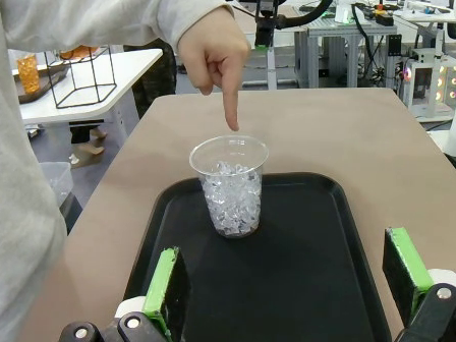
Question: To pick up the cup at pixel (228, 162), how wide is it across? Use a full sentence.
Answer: To grasp the cup at pixel (228, 162), the gripper must open about 7.1cm.

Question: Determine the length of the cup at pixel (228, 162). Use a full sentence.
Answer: Measured along its longest side, the cup at pixel (228, 162) is about 12.1cm.

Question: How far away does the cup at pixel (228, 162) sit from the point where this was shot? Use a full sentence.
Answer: In camera coordinates, the cup at pixel (228, 162) has a depth of 45.6cm.

